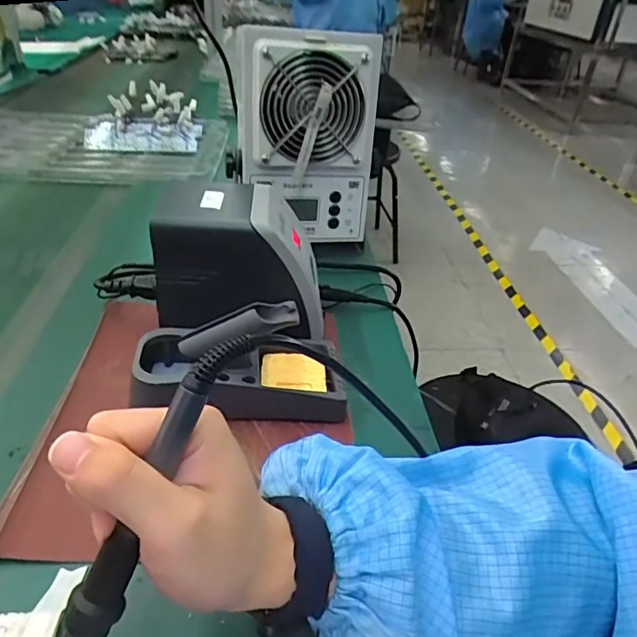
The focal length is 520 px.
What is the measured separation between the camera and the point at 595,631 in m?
0.280

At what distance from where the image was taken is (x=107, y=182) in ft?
2.729

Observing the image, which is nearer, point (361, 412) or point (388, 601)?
point (388, 601)

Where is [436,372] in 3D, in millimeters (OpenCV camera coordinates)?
(390, 177, 1722)

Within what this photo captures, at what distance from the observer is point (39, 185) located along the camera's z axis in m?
0.807

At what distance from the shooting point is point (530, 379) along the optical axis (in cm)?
167.4

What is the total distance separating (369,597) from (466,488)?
103mm

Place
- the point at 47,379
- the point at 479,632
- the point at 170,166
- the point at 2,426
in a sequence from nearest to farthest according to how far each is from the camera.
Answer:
1. the point at 479,632
2. the point at 2,426
3. the point at 47,379
4. the point at 170,166

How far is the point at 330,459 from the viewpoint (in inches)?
11.25

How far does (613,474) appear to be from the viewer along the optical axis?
0.292 m

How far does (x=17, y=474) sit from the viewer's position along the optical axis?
1.166ft

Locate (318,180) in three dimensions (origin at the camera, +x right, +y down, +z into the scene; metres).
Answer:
(-0.001, -0.163, 0.615)

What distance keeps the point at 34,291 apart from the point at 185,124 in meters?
0.598

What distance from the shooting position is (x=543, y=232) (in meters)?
2.658

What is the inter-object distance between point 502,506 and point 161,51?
7.131 ft

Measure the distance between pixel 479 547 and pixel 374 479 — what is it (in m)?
0.070

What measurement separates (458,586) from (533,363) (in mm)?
1604

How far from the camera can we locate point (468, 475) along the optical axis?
32.0 centimetres

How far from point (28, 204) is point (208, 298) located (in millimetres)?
452

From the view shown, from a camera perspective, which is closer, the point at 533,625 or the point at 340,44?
the point at 533,625

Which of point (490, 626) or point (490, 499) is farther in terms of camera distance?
point (490, 499)

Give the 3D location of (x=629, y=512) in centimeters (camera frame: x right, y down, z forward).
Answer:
(16.3, 10.1, 27.3)

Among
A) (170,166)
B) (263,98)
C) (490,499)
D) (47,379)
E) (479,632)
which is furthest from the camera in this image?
(170,166)
